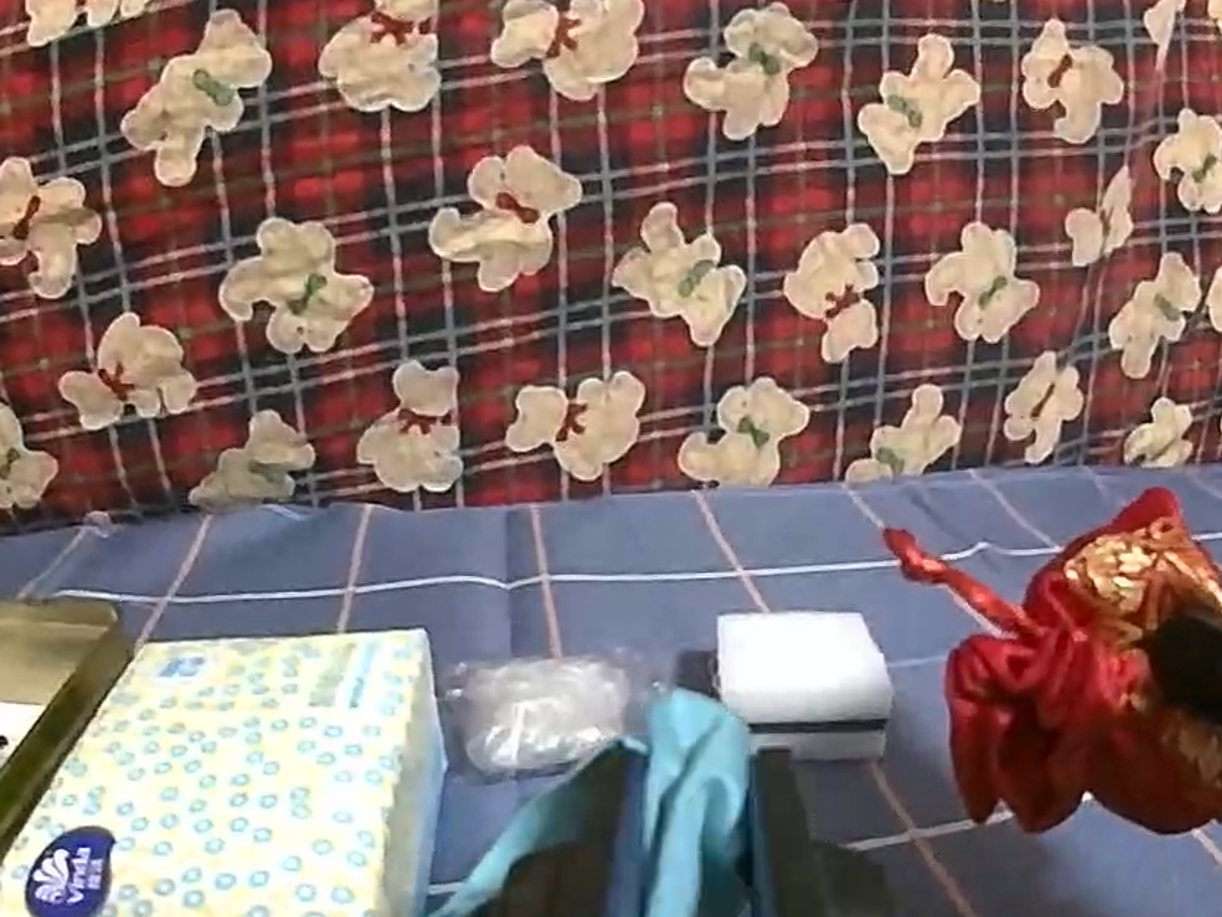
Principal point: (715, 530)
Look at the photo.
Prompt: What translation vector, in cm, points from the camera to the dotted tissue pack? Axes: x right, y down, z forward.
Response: (-9.5, 5.9, 15.7)

